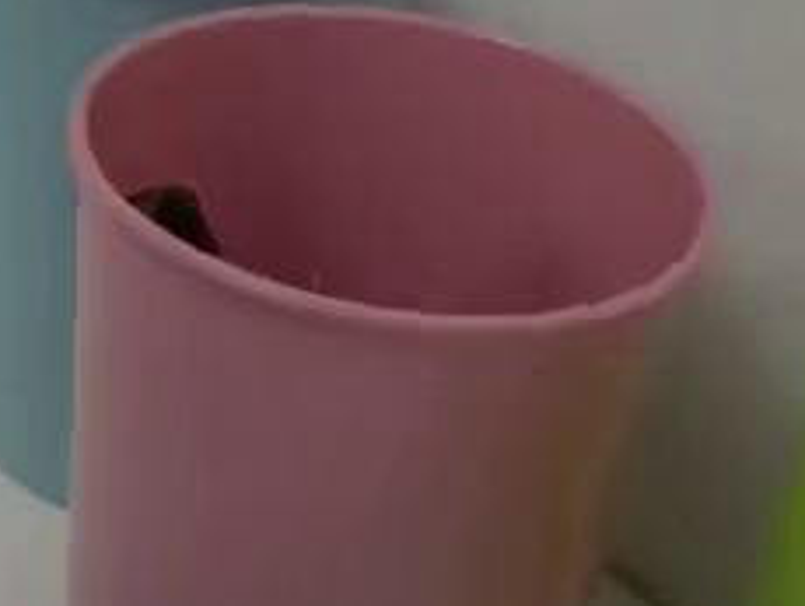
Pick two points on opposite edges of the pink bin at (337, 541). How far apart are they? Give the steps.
Actual span ≈ 13.8 cm
Opposite edges: (75, 483), (614, 483)
Apparent span = 614 - 75 = 539 px
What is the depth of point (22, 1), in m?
0.446
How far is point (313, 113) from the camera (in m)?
0.426
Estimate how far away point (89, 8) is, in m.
0.433
